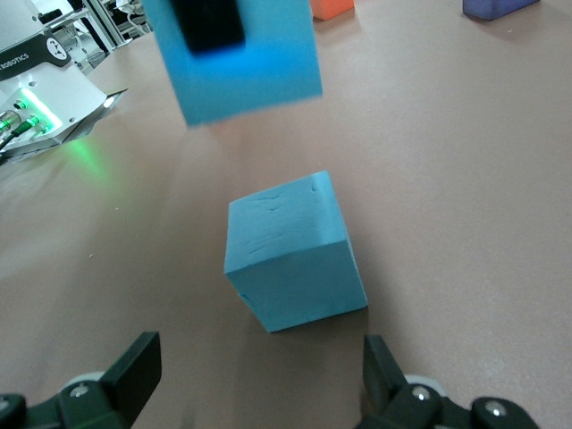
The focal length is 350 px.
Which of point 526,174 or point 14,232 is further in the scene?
point 14,232

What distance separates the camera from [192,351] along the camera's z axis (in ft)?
0.70

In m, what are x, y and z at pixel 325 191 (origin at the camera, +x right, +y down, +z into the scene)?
(0.021, -0.013, 0.190)

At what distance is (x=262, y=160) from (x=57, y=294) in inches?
8.75

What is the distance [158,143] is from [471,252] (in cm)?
40.8

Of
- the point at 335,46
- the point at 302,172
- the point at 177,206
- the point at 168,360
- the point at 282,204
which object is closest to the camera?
the point at 282,204

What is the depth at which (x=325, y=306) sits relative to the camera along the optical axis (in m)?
0.19

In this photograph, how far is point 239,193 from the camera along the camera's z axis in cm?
32.0

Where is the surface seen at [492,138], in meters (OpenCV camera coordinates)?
(0.154, -0.058, 0.260)

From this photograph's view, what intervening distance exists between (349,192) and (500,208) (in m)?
0.10

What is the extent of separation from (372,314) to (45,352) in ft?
0.80

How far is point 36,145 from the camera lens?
63.2 cm

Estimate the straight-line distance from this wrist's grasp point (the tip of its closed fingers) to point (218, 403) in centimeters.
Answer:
5.4

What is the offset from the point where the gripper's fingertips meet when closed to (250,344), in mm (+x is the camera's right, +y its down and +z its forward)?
(-11, 17, 41)

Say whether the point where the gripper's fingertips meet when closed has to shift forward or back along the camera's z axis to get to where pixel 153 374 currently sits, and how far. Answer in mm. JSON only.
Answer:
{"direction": "back", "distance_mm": 23}

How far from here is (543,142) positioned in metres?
0.24

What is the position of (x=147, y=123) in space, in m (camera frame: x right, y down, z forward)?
(-0.219, -0.144, 0.538)

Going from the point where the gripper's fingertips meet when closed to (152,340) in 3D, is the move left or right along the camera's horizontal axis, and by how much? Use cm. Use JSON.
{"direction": "left", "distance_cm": 4.5}

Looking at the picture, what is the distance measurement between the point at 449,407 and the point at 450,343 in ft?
0.24

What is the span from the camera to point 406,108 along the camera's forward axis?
0.33 meters

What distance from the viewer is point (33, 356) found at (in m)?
0.26

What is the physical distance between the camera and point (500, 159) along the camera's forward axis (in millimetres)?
242

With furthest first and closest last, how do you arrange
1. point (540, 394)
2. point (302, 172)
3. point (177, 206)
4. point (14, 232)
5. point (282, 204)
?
point (14, 232)
point (177, 206)
point (302, 172)
point (282, 204)
point (540, 394)

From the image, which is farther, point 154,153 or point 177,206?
point 154,153

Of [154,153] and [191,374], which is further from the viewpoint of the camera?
[154,153]

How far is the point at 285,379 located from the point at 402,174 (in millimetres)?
169

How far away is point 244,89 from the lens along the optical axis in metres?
0.13
